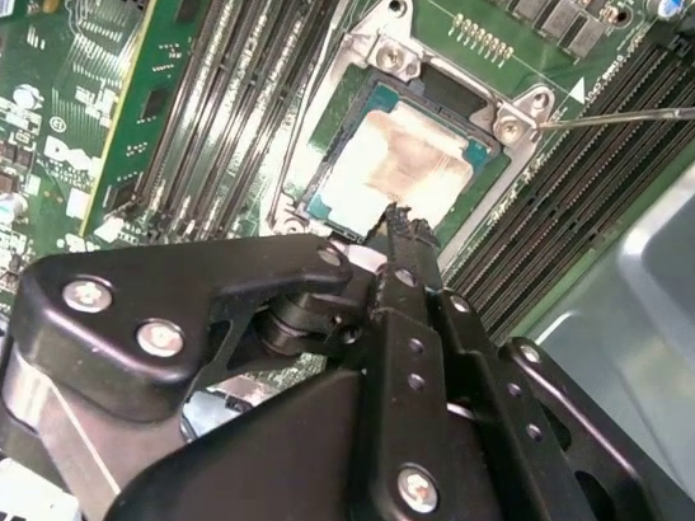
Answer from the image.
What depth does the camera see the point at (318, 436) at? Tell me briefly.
Roughly 7.0 cm from the viewpoint.
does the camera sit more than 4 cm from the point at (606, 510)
Yes
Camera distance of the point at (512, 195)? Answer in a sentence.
The point at (512, 195) sits about 18.5 cm away.
